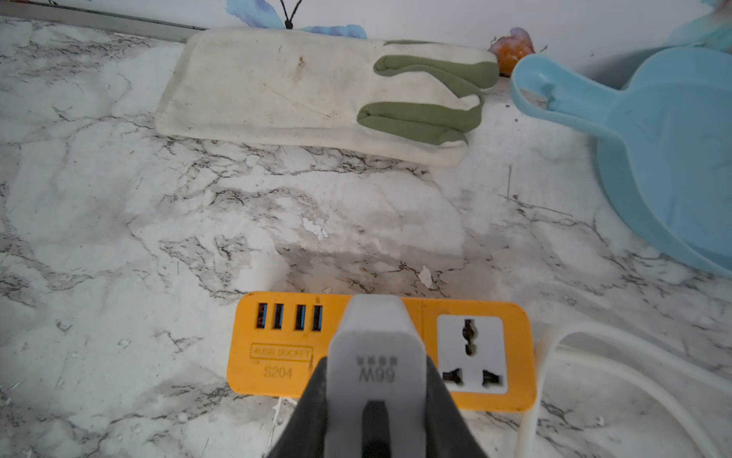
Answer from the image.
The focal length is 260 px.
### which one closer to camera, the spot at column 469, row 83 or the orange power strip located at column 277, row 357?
the orange power strip located at column 277, row 357

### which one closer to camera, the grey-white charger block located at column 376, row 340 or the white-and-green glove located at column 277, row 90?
the grey-white charger block

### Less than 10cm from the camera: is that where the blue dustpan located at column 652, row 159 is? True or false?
false

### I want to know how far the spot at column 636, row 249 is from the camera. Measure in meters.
about 0.17m

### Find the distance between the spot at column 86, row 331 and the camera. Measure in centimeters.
about 17cm

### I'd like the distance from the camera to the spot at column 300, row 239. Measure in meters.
about 0.18m

